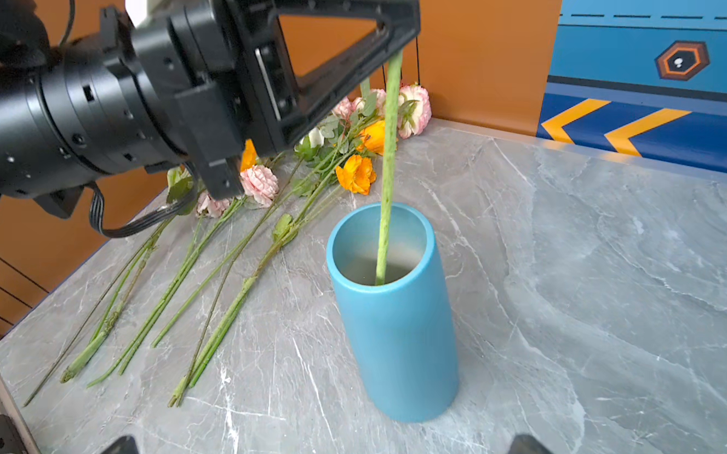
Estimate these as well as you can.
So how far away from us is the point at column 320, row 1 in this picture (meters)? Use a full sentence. The point at column 320, row 1 is at a depth of 0.148 meters.
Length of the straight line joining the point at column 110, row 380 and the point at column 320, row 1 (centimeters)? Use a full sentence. A string stretched from the point at column 110, row 380 to the point at column 320, row 1 would measure 52.4 centimeters.
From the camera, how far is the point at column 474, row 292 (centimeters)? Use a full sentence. The camera sees the point at column 474, row 292 at a depth of 45.1 centimeters.
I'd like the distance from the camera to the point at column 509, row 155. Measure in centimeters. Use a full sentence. The range from the camera to the point at column 509, row 155 is 58.7 centimeters.
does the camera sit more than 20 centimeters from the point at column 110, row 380 Yes.
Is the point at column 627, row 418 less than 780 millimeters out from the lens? Yes.
